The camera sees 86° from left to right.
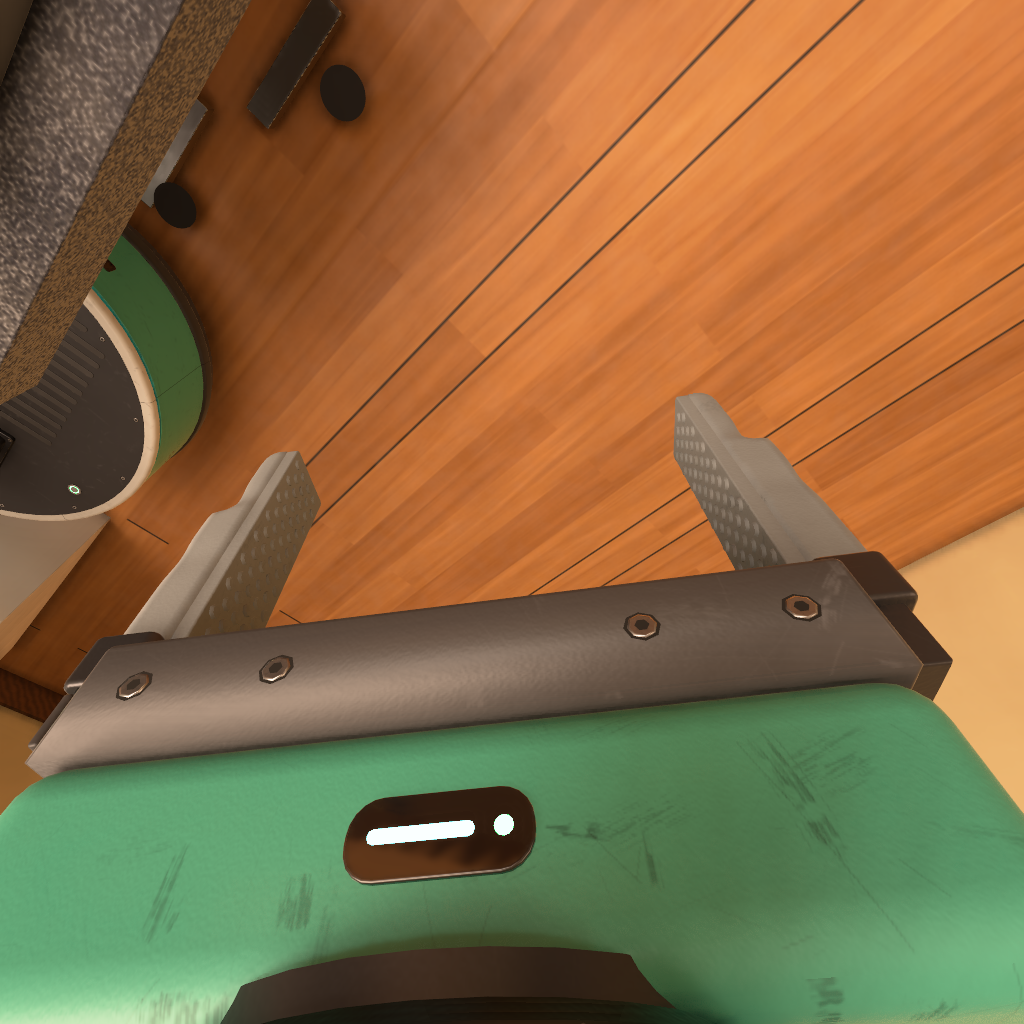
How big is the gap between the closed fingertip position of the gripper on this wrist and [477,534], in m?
1.213

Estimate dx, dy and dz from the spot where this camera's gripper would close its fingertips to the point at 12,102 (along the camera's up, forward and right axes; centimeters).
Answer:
(28.2, 23.3, -35.9)

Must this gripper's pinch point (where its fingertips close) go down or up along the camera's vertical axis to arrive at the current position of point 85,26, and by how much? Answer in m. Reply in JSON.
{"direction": "up", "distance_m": 0.315}

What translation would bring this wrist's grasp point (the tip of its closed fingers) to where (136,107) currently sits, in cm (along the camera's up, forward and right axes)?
(28.3, 23.9, -27.2)

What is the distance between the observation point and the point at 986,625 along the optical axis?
1203 millimetres

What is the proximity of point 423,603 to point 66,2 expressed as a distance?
130.1 cm

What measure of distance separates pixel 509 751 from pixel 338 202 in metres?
1.097

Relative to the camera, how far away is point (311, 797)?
0.058 meters

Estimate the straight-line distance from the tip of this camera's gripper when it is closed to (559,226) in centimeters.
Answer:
94.3

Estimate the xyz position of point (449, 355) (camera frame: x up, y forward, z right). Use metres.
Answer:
(0.319, 1.104, -0.127)

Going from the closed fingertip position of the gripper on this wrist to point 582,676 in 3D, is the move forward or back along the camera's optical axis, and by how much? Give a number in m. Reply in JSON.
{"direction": "back", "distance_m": 0.097}

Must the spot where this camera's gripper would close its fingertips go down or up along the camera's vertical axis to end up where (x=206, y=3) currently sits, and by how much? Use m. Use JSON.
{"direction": "up", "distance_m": 0.343}

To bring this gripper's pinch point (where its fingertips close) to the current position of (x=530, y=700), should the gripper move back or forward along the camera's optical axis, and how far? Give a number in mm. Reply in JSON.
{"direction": "back", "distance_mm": 98}

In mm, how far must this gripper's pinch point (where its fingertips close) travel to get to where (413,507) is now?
1186

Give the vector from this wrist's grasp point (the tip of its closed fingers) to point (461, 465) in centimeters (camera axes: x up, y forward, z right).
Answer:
(9.0, 109.1, -11.0)

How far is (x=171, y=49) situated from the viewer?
0.388 metres

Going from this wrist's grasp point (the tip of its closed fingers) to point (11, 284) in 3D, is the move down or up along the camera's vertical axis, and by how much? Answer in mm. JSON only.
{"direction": "up", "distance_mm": 180}

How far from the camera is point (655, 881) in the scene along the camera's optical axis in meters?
0.048

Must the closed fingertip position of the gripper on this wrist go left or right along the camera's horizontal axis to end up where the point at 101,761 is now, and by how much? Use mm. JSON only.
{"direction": "left", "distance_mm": 45}

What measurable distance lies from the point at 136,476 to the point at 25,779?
1.344 metres
